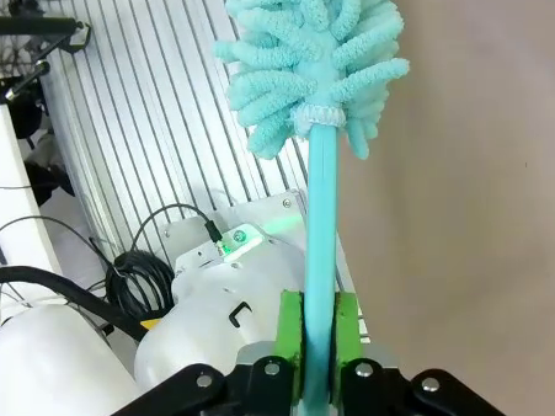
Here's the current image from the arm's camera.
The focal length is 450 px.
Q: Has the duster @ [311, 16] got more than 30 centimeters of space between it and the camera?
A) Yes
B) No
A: B
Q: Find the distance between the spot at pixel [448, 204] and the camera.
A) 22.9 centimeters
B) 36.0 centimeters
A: B
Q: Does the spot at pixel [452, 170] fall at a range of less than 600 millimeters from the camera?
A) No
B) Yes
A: B
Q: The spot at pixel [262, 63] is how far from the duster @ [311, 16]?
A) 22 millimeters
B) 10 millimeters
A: A
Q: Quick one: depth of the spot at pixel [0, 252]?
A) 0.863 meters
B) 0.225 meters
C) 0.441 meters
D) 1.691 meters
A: A
